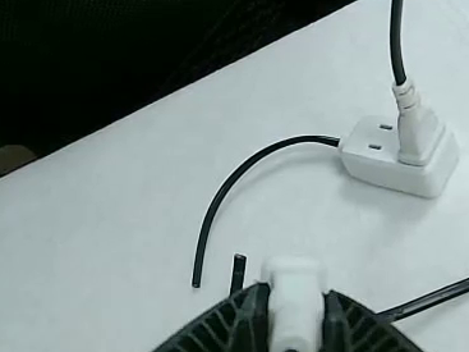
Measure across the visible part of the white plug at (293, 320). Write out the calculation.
Physical span ~ 1.2 cm
Endpoints: (270, 320), (322, 320)
Span in pixels = 322 - 270 = 52 px
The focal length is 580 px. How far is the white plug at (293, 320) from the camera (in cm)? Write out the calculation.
Distance = focal length * physical span / span in pixels = 580 * 1.2 / 52 = 13.4 cm
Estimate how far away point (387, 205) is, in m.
0.27
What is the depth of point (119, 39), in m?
0.52
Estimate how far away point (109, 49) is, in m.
0.53
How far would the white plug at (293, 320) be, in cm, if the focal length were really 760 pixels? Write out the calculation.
Distance = focal length * physical span / span in pixels = 760 * 1.2 / 52 = 17.5 cm
